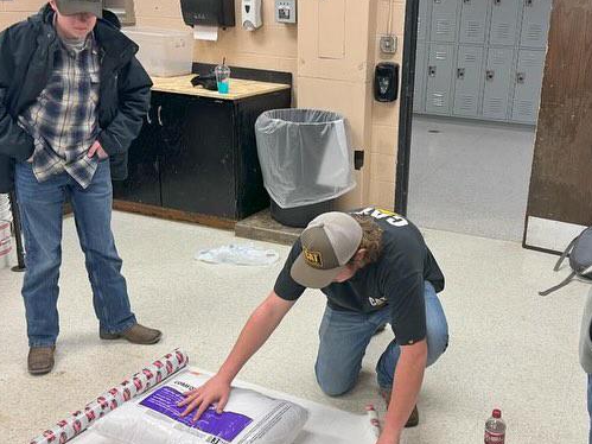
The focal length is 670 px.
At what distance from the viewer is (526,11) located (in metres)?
7.01

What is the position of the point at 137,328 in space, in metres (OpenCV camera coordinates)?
(-0.67, 0.45, 2.98)

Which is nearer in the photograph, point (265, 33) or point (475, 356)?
point (475, 356)

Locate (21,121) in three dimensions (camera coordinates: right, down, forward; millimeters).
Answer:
(-978, -362, 2557)

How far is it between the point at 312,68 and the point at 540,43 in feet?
12.6

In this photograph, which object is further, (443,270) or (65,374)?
(443,270)

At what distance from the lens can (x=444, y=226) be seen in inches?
177

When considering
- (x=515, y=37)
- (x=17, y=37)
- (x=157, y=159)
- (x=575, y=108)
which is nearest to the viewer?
(x=17, y=37)

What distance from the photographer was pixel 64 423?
7.56ft

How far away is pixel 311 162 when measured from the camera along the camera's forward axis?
13.4 feet

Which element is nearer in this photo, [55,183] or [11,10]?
[55,183]

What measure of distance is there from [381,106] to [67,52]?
2273 mm

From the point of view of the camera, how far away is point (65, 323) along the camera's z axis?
315 cm

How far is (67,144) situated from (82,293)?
108 cm

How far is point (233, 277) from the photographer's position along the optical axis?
12.1ft

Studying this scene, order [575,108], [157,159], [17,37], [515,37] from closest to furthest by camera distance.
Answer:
[17,37], [575,108], [157,159], [515,37]

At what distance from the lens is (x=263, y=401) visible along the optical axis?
2.16 m

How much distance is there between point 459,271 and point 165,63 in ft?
7.83

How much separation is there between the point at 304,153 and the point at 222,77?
83 cm

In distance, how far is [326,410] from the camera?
2.43 meters

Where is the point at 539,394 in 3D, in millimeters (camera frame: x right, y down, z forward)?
(943, 672, 2541)

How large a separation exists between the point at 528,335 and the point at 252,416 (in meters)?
1.51

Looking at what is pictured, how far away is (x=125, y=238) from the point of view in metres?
4.22
